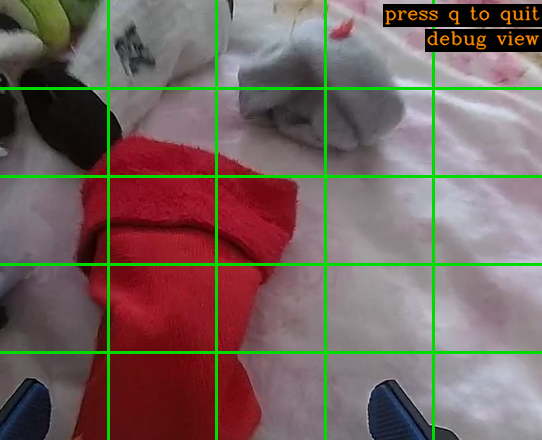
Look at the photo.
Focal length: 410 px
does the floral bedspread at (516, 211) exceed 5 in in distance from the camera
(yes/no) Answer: Yes
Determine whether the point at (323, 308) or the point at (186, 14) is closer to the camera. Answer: point at (323, 308)
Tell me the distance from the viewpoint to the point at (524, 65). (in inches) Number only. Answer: 9
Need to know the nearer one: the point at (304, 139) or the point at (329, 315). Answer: point at (329, 315)
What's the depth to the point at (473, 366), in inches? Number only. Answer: 5
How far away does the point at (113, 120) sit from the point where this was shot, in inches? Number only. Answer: 6
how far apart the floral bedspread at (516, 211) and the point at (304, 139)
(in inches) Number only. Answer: 4
